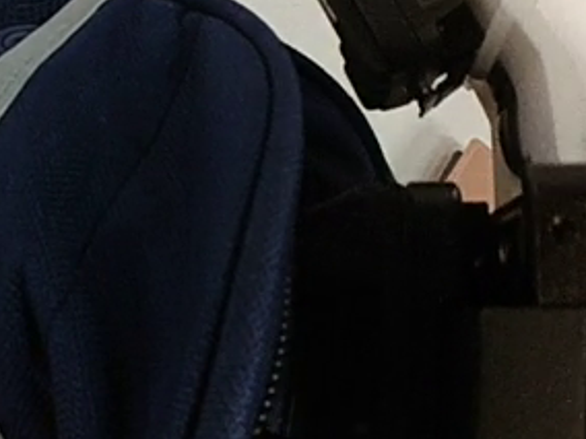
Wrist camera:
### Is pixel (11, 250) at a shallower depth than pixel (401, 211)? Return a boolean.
False

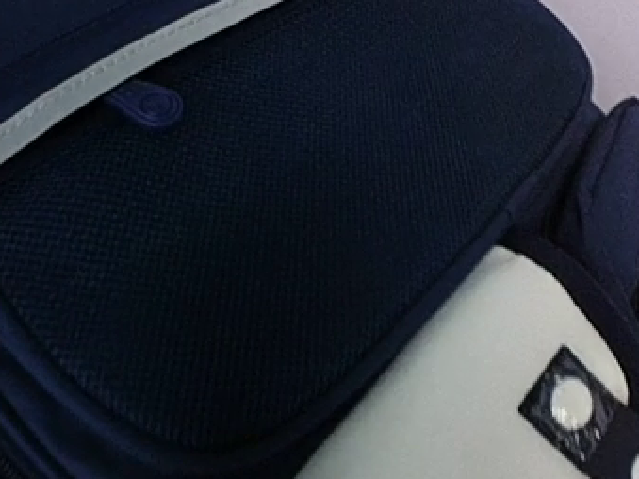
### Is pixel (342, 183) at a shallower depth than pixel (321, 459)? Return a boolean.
False

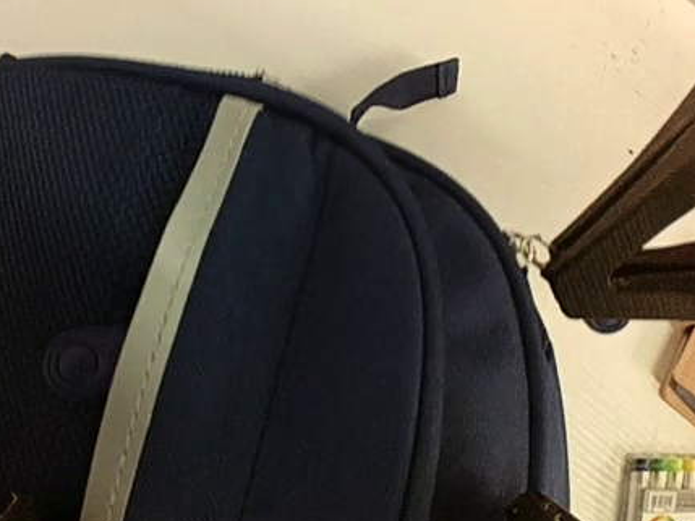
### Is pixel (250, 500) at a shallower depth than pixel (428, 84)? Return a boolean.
True

